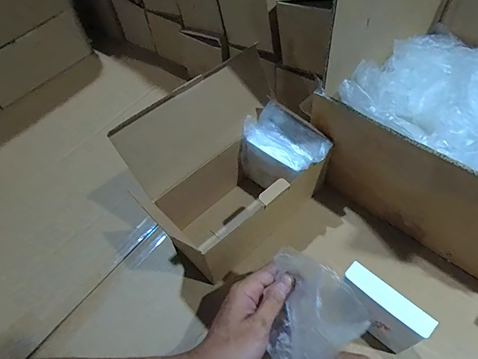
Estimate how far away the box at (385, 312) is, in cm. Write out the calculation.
Edge pixels: (344, 273), (429, 337)
True size ≈ 11.0 cm
Size in pixels = √((429 - 344)² + (337 - 273)²) = 106 px
Focal length ≈ 340 px
Distance = focal length × true size / size in pixels = 340 × 11.0 / 106 = 35.3 cm
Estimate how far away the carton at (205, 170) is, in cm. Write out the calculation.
Edge pixels: (173, 90), (266, 239)
True size ≈ 21.8 cm
Size in pixels = √((266 - 173)² + (239 - 90)²) = 176 px
Distance = focal length × true size / size in pixels = 340 × 21.8 / 176 = 42.1 cm
